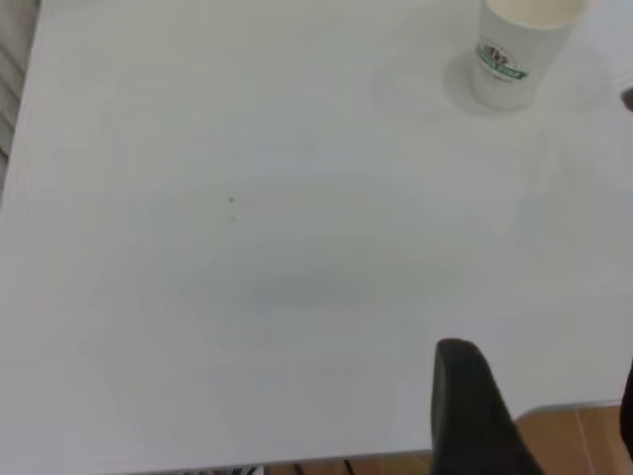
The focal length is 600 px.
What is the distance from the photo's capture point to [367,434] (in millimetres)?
472

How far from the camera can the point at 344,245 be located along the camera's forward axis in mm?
541

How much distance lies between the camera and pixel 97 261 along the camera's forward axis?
54.0 centimetres

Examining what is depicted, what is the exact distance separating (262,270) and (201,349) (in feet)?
0.280

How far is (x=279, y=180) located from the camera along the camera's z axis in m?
0.572

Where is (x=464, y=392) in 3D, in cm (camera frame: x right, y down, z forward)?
(2.4, 2.5, 10.2)

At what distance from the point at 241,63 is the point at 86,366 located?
336 millimetres

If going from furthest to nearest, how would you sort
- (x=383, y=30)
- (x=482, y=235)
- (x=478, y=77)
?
(x=383, y=30)
(x=478, y=77)
(x=482, y=235)

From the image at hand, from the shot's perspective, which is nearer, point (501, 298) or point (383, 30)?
point (501, 298)

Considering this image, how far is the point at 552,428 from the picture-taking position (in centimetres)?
106.4

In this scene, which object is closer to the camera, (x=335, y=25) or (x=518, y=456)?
(x=518, y=456)

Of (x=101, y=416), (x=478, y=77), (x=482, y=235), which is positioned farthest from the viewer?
(x=478, y=77)

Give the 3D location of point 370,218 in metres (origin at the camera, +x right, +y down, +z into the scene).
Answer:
(0.043, -0.024, 0.553)

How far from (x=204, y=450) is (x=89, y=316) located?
6.02 inches

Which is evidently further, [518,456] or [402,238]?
[402,238]

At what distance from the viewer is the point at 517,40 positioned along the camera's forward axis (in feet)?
1.651

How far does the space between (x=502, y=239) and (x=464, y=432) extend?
47.2 cm

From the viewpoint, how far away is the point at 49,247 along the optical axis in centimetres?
54.7

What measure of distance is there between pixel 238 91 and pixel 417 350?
1.040 ft

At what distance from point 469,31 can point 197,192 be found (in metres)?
0.334

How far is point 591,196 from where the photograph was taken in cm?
55.7

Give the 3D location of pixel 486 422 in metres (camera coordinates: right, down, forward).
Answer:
(0.025, 0.027, 0.094)

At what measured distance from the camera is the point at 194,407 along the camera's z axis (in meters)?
0.484
